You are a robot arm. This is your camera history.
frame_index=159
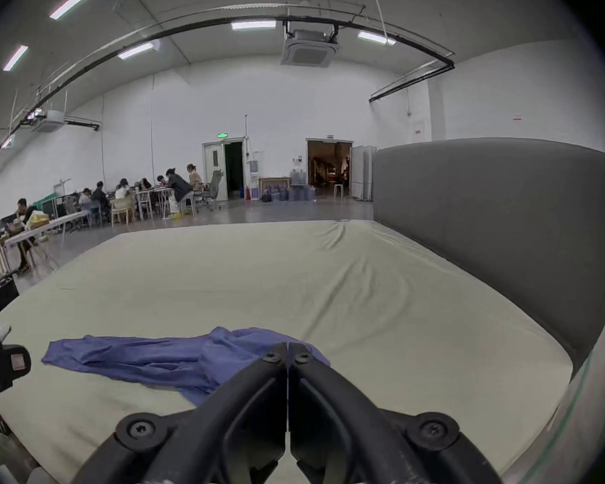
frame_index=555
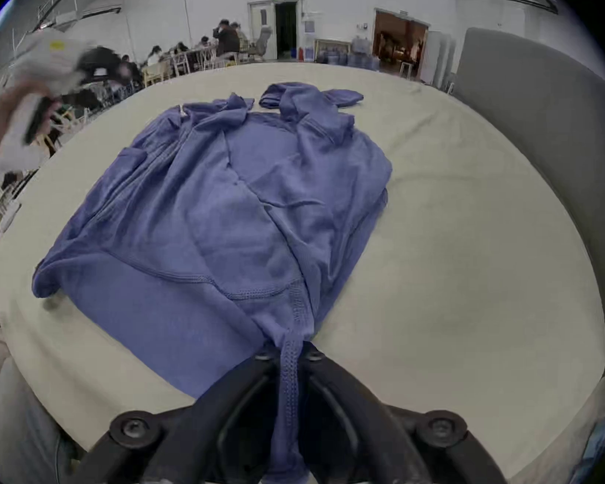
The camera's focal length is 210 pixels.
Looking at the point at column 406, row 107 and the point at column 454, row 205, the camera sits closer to the point at column 454, row 205.
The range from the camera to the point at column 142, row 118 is 40 cm.
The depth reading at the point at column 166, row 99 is 50 cm.
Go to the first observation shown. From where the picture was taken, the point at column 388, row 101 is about 653 cm away.
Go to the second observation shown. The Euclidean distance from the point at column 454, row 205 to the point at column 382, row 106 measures 33 cm.
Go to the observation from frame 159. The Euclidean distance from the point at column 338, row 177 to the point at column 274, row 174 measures 252 cm.
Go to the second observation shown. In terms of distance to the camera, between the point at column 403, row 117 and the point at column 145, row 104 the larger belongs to the point at column 145, row 104.
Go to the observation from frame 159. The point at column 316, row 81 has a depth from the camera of 598 cm.
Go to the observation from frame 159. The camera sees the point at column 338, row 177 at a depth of 779 cm.
